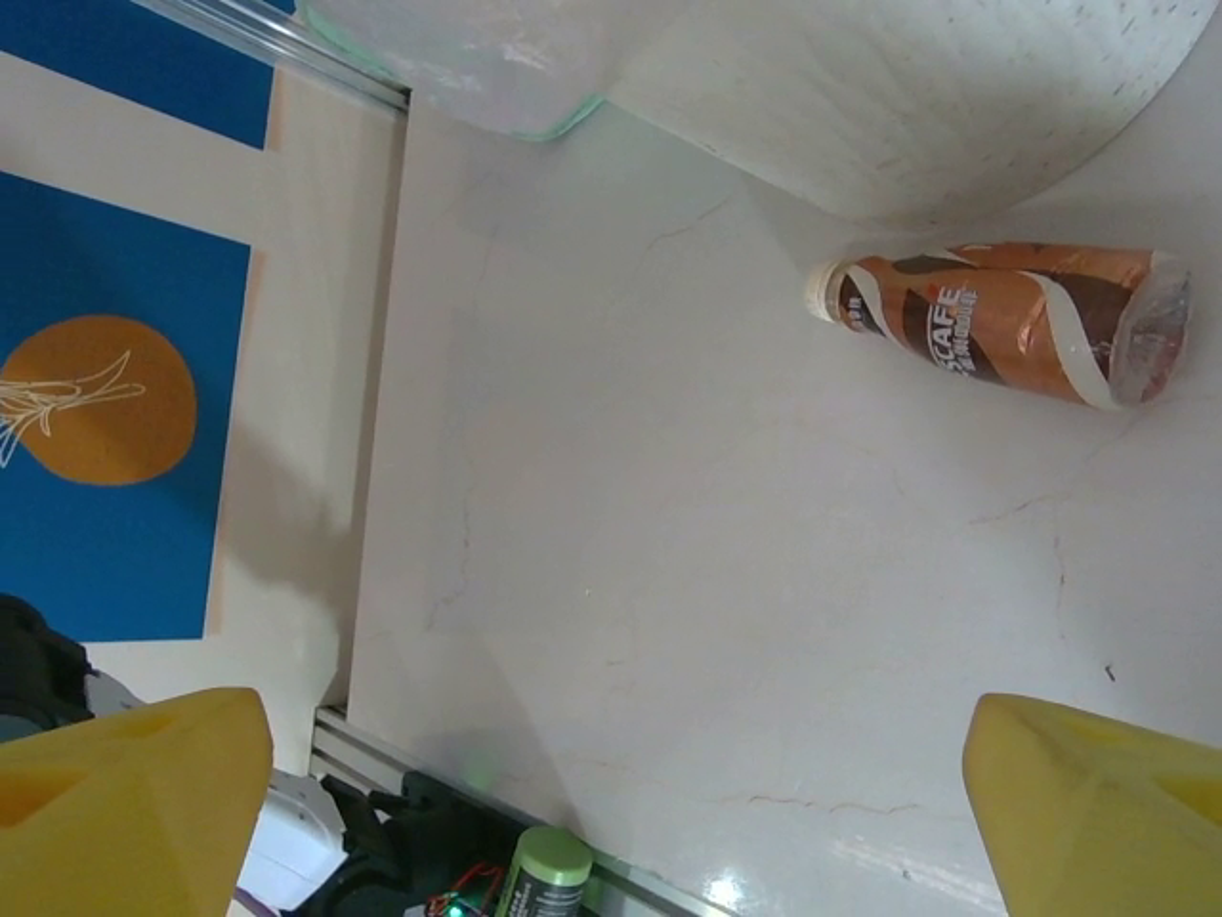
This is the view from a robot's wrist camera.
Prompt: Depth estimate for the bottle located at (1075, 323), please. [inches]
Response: It's roughly 10.4 in from the lens.

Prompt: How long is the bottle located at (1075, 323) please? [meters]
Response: 0.157 m.

